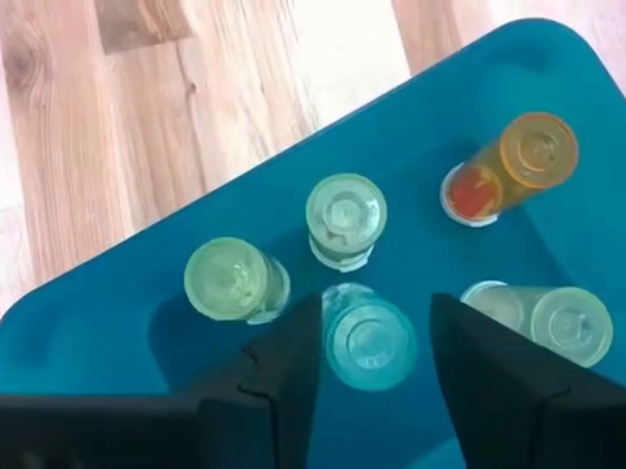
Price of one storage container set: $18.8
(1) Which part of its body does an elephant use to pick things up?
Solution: An elephant uses its trunk to pick things up.
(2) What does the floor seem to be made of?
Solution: Wood or wood-look planks
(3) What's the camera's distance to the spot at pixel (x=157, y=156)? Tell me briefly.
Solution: It's about 18.6 cm away.
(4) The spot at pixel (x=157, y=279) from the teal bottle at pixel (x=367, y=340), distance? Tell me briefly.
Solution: Best guess: 6.2 cm.
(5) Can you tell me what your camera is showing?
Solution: Five translucent cylindrical containers stand on a blue surface over a wood-look floor, with two dark gripper fingers at the bottom of the view.
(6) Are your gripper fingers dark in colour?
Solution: Yes, they are.
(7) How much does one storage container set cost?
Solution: $18.8
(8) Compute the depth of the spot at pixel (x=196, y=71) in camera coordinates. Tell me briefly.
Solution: Somewhere near 19.0 cm.
